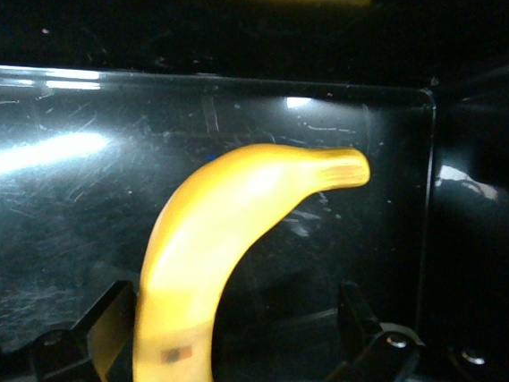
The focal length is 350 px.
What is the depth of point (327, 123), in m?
0.171
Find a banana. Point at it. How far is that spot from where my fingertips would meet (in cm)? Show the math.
Where the fingertips would meet: pixel (236, 302), depth ~ 16.4 cm
Banana: pixel (241, 193), depth ~ 13.8 cm
Ahead = object depth - fingertip depth = 13.8 - 16.4 = -2.6 cm
Right of the fingertips ~ 0.4 cm
Down from the fingertips ~ -5.3 cm
Straight-line distance = sqrt(ahead**2 + right**2 + down**2) = sqrt((-2.6)**2 + 0.4**2 + (-5.3)**2) = 5.9 cm
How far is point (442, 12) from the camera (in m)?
0.092
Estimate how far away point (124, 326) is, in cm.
14.0
